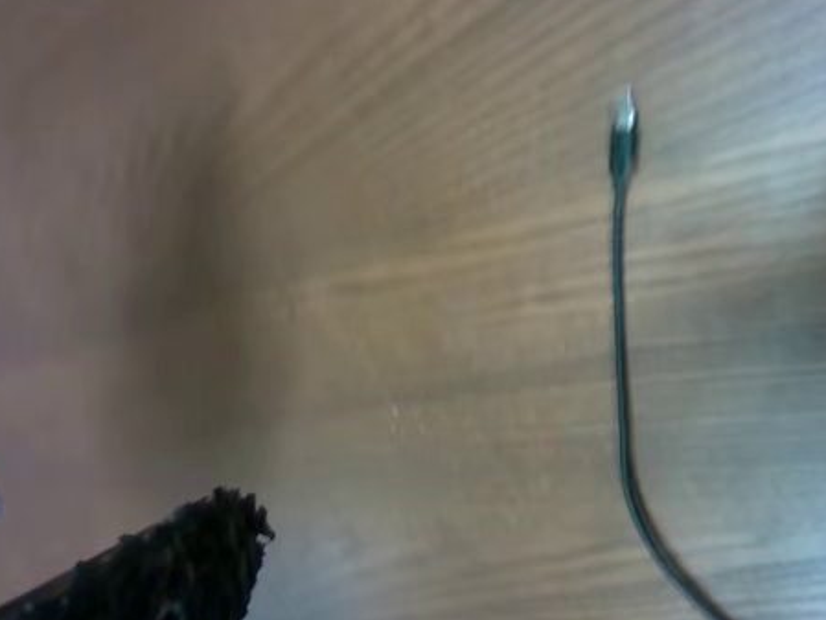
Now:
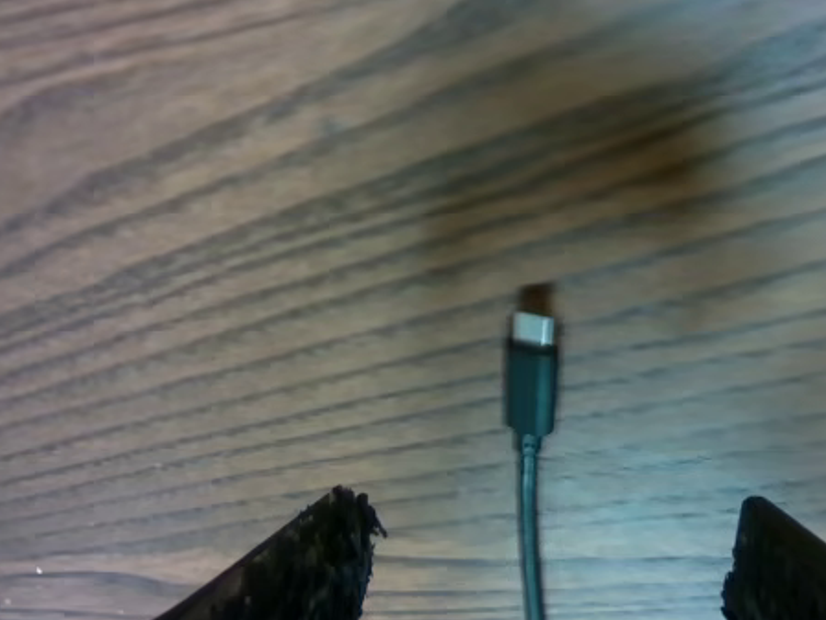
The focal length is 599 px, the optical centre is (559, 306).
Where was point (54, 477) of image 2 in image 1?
[319, 223]
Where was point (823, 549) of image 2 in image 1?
on the gripper
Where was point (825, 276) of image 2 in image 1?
[637, 34]
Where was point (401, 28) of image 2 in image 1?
out of view
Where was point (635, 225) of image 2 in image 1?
[551, 29]
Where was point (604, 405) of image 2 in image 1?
[549, 128]
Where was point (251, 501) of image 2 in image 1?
[399, 219]
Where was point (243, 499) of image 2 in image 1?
[396, 219]
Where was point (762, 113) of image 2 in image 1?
out of view
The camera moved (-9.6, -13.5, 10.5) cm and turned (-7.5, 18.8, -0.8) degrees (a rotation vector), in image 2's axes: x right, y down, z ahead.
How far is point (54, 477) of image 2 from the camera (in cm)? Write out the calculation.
Match in image 1: (319, 223)
Lens distortion: small
With the camera's turn undone = (319, 223) rotated by (7.5, -18.8, 0.8) degrees = (33, 106)
Parallax in y = 106 - 477 = -371 px
Pixels from centre = 106 - 306 = -200 px
Depth = (focal length × move down - pixels from centre × move ahead) / parallax = (599 × (-13.5) - (-200) × 10.5) / (-371) = (-8086.5 - (-2100)) / (-371) = -5986.5 / (-371) = 16.1 cm
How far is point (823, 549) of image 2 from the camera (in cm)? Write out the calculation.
Match in image 1: it moves with the camera, so can't triangulate
Estimated depth ≈ 7.4 cm
